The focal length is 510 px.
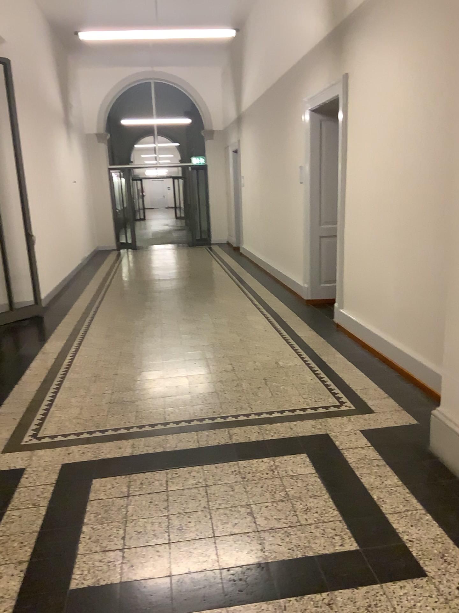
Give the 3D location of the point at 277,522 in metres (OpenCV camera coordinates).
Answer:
(0.22, 1.02, 2.33)

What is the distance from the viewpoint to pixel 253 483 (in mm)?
2650

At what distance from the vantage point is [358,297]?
472 cm

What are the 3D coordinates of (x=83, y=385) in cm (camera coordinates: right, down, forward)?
(-115, 68, 403)

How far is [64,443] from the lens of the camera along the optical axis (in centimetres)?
314

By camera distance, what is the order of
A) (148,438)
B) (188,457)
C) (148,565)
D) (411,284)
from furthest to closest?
1. (411,284)
2. (148,438)
3. (188,457)
4. (148,565)

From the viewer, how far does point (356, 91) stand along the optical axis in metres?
4.56

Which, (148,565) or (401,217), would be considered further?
(401,217)

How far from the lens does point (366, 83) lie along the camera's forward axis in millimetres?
4355

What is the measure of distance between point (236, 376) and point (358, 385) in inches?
37.4

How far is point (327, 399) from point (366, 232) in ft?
5.48

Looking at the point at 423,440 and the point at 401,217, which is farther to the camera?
the point at 401,217

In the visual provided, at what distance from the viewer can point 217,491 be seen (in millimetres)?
2600

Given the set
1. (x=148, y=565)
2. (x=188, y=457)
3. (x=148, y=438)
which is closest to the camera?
(x=148, y=565)

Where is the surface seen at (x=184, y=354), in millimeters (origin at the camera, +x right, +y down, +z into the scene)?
(-404, 496, 4617)

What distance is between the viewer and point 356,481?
2623 mm

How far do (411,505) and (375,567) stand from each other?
0.47 meters

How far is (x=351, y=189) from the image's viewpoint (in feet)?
15.4

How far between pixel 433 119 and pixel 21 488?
10.9 feet

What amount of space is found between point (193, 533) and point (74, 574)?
1.71 ft

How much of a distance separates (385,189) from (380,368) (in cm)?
145

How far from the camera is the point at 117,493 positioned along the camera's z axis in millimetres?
2607
